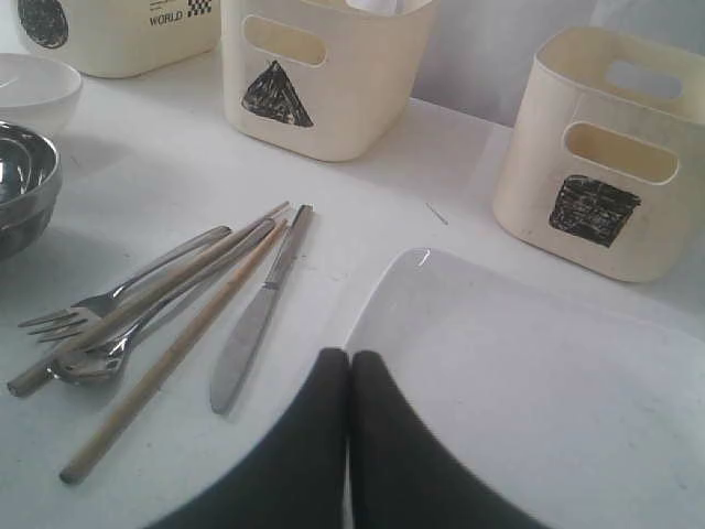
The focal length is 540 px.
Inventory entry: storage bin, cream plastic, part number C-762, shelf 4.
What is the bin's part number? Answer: The bin's part number is C-762.
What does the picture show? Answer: A dark gripper is over a white table with cutlery, chopsticks, a white tray, bowls and cream bins marked with black scribbled shapes.
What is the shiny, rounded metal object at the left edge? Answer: It is a metal bowl.
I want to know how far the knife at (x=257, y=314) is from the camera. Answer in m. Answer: About 0.370 m
